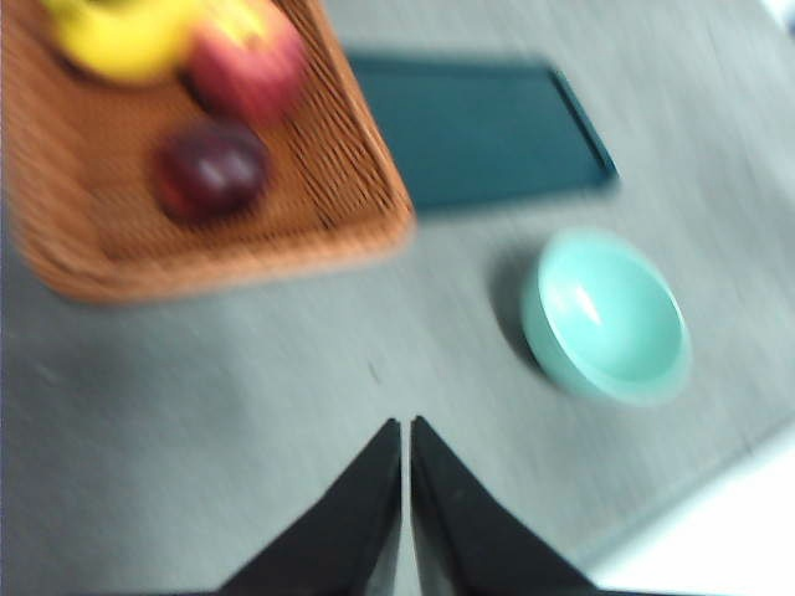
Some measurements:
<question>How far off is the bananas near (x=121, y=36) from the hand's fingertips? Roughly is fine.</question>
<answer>31 centimetres</answer>
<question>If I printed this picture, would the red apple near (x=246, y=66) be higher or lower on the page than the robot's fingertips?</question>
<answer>higher</answer>
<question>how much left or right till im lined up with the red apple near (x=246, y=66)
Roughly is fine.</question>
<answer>left 9 centimetres</answer>
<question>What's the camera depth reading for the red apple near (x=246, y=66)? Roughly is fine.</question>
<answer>32 centimetres</answer>
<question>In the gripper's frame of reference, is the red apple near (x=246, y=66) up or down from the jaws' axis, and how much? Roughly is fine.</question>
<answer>up 8 centimetres</answer>
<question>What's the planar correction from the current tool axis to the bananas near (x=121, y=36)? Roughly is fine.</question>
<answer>left 16 centimetres / up 10 centimetres</answer>
